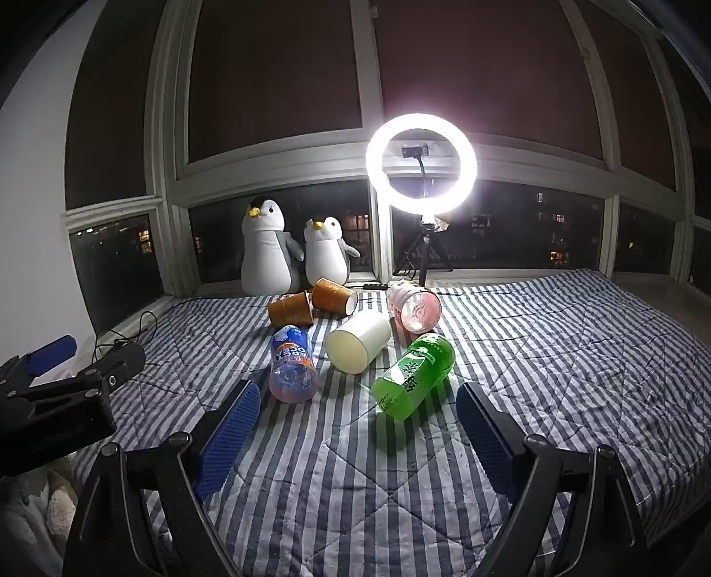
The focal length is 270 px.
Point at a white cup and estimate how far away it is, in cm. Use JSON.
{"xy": [357, 339], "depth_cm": 38.6}
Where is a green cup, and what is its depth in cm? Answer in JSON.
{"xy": [410, 375], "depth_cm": 30.8}
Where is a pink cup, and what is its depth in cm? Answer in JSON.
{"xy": [413, 306], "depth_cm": 48.5}
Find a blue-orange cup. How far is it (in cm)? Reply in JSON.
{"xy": [293, 363], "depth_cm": 34.0}
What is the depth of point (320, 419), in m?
0.33
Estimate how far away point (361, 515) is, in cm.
20.0
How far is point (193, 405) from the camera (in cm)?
34.3
